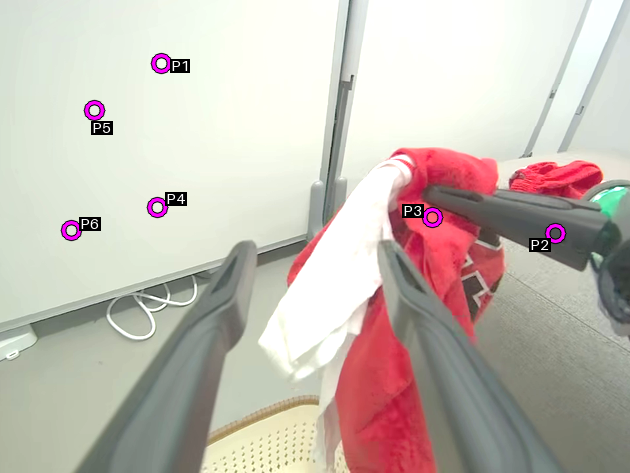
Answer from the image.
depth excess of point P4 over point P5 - 139 mm.
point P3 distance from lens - 158 mm.
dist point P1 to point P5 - 132 mm.
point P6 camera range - 585 mm.
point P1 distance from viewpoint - 530 mm.
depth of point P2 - 131 mm.
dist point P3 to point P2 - 52 mm.
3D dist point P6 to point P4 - 150 mm.
